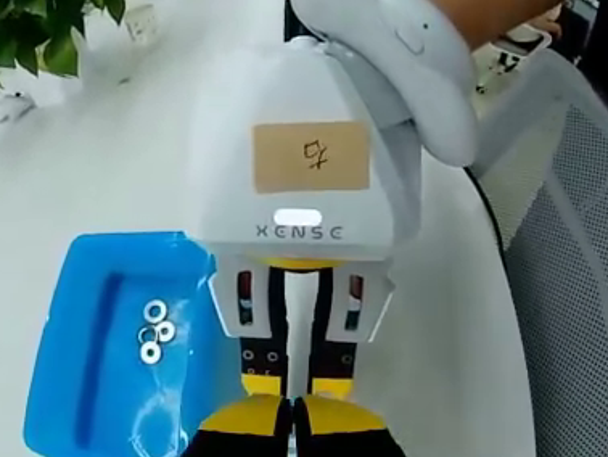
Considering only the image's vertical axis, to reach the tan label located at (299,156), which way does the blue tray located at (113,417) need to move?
Up
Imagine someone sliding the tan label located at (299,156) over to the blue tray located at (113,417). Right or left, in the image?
Left
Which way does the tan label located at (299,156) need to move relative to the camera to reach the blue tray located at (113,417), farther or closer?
Farther
